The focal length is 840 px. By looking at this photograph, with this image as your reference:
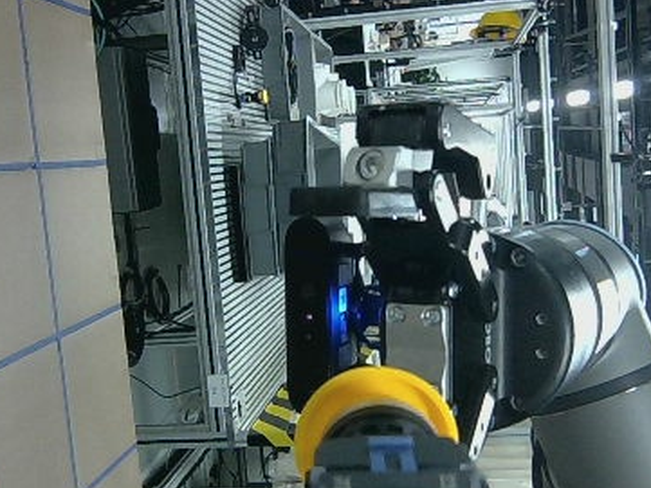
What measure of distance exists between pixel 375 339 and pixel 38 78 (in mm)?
987

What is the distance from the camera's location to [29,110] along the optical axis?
44.72 inches

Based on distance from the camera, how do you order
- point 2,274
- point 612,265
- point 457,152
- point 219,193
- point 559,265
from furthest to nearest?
1. point 219,193
2. point 2,274
3. point 612,265
4. point 559,265
5. point 457,152

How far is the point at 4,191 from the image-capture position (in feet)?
3.473

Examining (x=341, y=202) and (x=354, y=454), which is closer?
(x=354, y=454)

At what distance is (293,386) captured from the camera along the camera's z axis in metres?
0.333

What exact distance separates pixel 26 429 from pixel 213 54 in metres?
1.250

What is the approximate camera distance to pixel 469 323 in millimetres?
264

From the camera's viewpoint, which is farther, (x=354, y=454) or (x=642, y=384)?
(x=642, y=384)

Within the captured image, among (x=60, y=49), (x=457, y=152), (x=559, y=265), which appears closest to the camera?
(x=457, y=152)

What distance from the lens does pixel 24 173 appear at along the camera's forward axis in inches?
43.85

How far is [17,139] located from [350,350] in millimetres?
897

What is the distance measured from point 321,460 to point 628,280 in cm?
30.8

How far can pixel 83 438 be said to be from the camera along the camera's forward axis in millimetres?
1237

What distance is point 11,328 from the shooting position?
105.8 centimetres

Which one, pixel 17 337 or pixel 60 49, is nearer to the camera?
pixel 17 337

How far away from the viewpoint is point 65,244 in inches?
48.09

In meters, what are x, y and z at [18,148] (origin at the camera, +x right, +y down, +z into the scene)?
(-0.403, -0.126, 1.102)

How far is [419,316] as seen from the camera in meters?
0.263

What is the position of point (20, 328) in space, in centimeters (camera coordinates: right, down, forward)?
(-39.3, 10.9, 107.8)

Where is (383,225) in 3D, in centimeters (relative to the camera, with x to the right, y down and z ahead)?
(1.8, -0.6, 26.4)

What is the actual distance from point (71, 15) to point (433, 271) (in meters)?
1.163

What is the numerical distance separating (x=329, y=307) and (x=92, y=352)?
1043 mm
